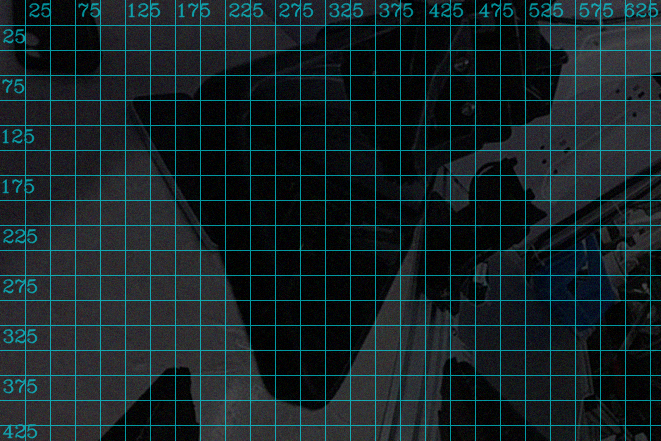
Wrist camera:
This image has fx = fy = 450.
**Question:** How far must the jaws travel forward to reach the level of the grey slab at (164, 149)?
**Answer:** 25.1 cm.

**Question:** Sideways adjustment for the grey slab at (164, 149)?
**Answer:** 11.6 cm to the left.

